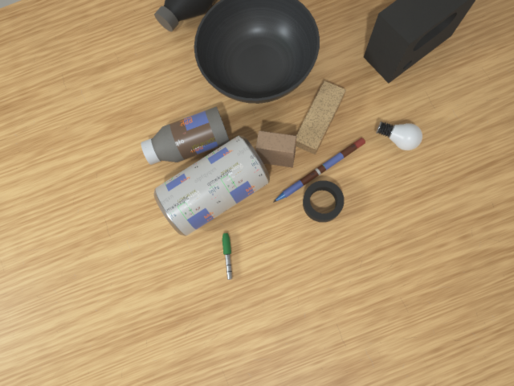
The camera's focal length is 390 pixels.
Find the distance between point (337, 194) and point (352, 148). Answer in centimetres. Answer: 6 cm
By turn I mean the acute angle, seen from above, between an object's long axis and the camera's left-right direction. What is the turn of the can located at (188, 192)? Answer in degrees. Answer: 33 degrees
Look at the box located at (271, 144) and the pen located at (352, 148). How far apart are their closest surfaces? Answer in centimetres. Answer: 2 cm
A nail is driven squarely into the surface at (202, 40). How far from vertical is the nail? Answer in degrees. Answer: 72 degrees
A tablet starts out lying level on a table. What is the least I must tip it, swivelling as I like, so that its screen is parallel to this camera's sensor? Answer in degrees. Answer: 13 degrees
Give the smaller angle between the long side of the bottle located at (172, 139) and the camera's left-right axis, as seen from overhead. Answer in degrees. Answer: 20 degrees
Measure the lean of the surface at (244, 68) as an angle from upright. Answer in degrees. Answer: 90 degrees
